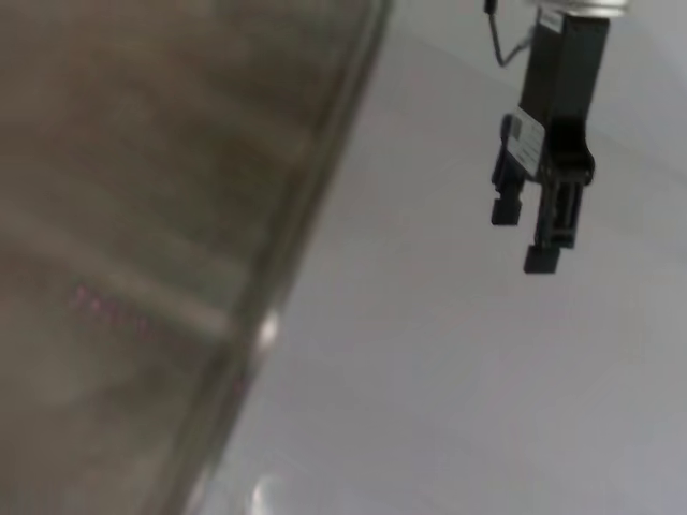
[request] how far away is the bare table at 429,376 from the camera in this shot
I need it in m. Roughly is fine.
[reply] The bare table at 429,376 sits about 0.57m away.
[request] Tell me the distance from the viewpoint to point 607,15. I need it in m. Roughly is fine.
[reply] It's 0.36m away.
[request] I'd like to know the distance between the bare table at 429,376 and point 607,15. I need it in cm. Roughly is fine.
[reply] 33cm or so.
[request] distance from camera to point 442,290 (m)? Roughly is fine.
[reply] The depth is 0.60m.
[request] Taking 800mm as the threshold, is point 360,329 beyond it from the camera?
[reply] no
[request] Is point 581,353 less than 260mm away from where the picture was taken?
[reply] no
